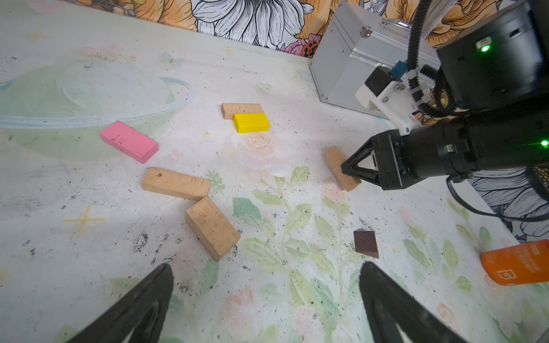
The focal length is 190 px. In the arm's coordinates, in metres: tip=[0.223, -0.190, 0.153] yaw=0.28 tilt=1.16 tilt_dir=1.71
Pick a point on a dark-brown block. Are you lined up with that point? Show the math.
Dark-brown block: pixel (364, 237)
Going straight down, the gripper lands at: (221, 304)
Error right in the picture: about 0.199 m
Error up in the picture: about 0.081 m
Picture right, in the arm's axes = (cos(yaw), sin(yaw)) = (cos(0.28), sin(0.28)) = (0.961, 0.276)
Picture up, in the arm's axes = (-sin(yaw), cos(yaw)) = (-0.276, 0.961)
Move = error right * picture right + error up * picture up = 0.199 * (0.961, 0.276) + 0.081 * (-0.276, 0.961) = (0.169, 0.133) m
New position = tip + move = (0.223, -0.190) + (0.169, 0.133) = (0.392, -0.057) m
Length of the move = sqrt(0.169^2 + 0.133^2) = 0.215 m
Lined up (within 0.02 m)? 0.215 >= 0.02, so no
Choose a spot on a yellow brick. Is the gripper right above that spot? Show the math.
Yellow brick: pixel (248, 122)
Going straight down, the gripper lands at: (221, 304)
Error right in the picture: about 0.009 m
Error up in the picture: about 0.247 m
Picture right, in the arm's axes = (cos(yaw), sin(yaw)) = (cos(0.28), sin(0.28)) = (0.961, 0.276)
Picture up, in the arm's axes = (-sin(yaw), cos(yaw)) = (-0.276, 0.961)
Move = error right * picture right + error up * picture up = 0.009 * (0.961, 0.276) + 0.247 * (-0.276, 0.961) = (-0.060, 0.240) m
New position = tip + move = (0.223, -0.190) + (-0.060, 0.240) = (0.163, 0.050) m
Length of the move = sqrt((-0.060)^2 + 0.240^2) = 0.247 m
Lined up (within 0.02 m)? 0.247 >= 0.02, so no
